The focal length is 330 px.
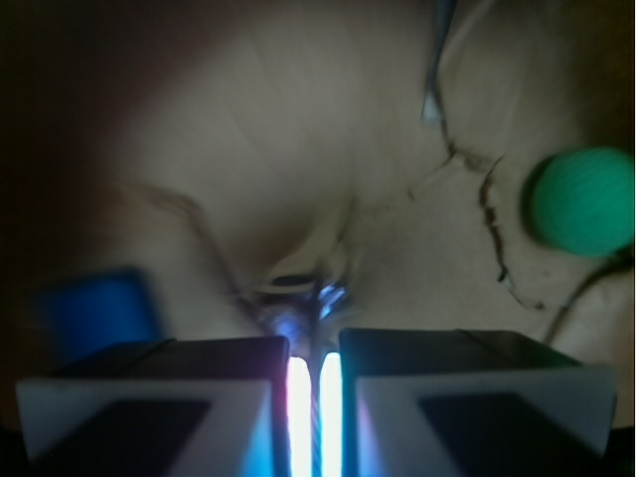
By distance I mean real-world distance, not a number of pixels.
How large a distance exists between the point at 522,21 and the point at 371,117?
64 mm

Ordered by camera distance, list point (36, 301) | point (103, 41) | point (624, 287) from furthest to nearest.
point (624, 287) > point (36, 301) > point (103, 41)

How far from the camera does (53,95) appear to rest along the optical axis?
0.086 m

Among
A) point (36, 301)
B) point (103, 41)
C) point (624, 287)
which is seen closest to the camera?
point (103, 41)

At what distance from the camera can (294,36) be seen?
0.325 feet

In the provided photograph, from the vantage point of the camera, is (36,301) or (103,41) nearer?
(103,41)

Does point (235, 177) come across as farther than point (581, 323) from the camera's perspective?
No

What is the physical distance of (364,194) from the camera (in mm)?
116

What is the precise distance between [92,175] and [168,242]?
3.1 centimetres

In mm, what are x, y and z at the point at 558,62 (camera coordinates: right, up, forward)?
(93, 66, 108)

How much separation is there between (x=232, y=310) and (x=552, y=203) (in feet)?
0.373

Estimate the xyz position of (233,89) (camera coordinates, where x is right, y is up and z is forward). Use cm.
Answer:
(-2.2, 4.8, 10.0)

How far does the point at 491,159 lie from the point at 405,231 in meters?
0.042

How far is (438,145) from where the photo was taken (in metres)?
0.115

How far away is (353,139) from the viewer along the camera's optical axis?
0.365ft

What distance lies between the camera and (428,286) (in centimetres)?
12.7

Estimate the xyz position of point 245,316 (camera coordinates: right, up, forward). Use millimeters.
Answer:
(-20, -26, 117)

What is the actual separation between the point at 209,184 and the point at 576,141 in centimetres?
14.0

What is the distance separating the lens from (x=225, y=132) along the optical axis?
0.104 meters

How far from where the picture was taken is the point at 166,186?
0.342 ft

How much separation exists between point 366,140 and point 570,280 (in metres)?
0.109

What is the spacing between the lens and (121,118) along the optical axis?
9.6cm
